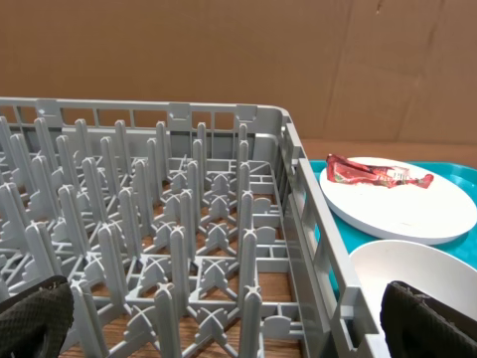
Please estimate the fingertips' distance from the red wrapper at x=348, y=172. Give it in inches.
About 15.4 in from the red wrapper at x=348, y=172.
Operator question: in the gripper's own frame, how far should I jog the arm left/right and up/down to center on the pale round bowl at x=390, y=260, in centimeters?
Go 14.9 cm to the right and 12.4 cm down.
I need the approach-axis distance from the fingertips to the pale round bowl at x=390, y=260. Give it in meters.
Looks like 0.163 m.
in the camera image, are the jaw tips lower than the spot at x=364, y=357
No.
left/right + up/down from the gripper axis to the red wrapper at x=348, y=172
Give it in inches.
To center the red wrapper at x=348, y=172 on the tool axis, the gripper moves 6.5 in to the right and 4.5 in down.
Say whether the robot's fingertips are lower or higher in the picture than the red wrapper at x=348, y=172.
The robot's fingertips are lower in the picture.
